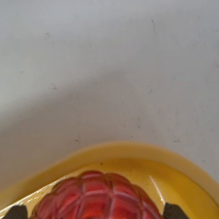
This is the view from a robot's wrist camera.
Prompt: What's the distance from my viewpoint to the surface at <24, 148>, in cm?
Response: approximately 14.7 cm

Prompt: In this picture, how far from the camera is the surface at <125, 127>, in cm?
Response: approximately 15.7 cm

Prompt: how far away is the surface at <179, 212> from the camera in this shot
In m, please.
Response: approximately 0.093 m

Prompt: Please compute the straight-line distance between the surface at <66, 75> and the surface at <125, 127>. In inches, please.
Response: approximately 2.0 in

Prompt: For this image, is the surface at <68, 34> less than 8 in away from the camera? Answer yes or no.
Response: yes

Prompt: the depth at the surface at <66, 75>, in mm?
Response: approximately 150 mm

